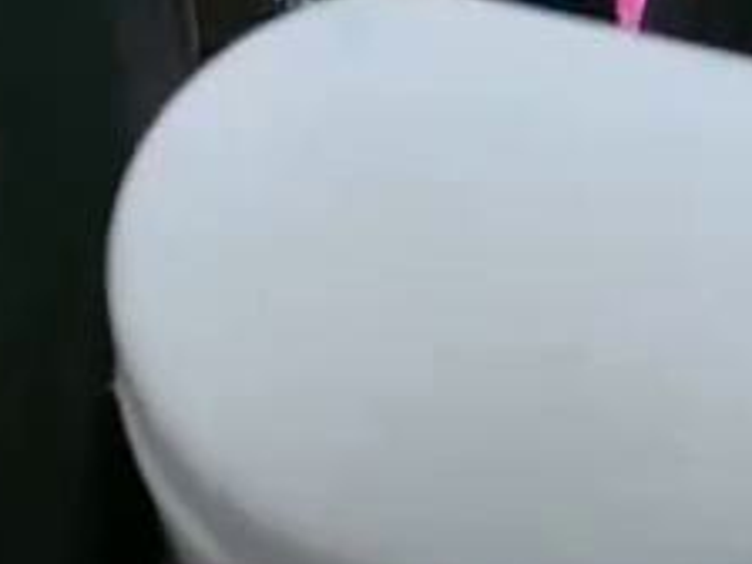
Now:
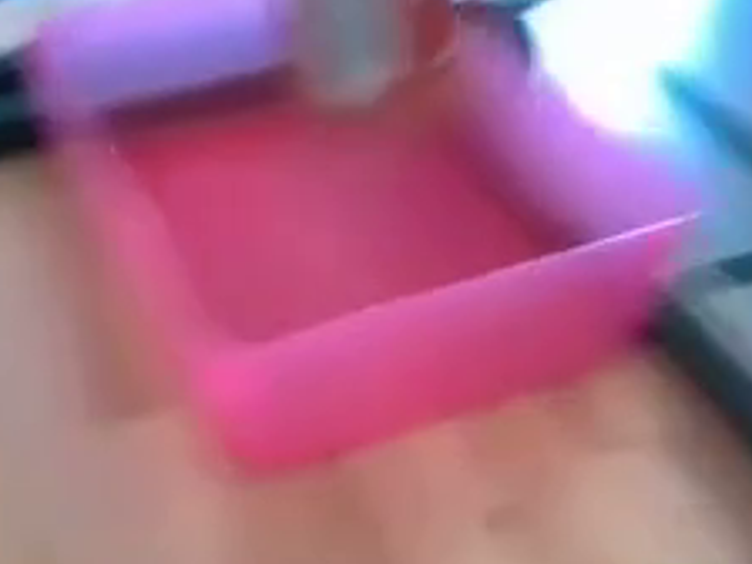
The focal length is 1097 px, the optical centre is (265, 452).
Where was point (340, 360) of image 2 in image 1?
out of view
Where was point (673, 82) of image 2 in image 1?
out of view
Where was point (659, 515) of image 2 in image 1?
out of view
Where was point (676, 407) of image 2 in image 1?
out of view
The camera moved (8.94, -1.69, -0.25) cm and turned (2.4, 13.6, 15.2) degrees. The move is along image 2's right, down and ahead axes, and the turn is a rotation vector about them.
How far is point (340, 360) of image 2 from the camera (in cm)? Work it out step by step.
Same point in image 1: out of view, so can't triangulate
Estimated depth ≈ 34.6 cm
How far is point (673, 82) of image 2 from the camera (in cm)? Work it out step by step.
Same point in image 1: out of view, so can't triangulate
Estimated depth ≈ 221.8 cm
